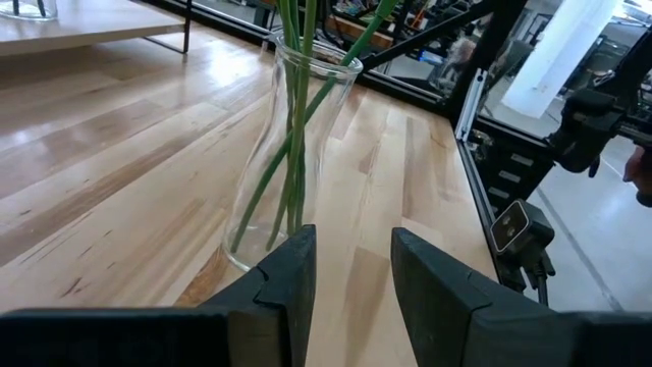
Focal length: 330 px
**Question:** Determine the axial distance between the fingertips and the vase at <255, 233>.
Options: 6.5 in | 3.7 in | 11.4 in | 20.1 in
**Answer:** 3.7 in

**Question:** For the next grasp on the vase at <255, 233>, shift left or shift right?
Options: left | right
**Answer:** left

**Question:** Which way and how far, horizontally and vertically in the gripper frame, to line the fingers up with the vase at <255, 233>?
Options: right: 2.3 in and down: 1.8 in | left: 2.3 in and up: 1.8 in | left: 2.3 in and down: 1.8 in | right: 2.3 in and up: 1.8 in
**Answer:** left: 2.3 in and down: 1.8 in

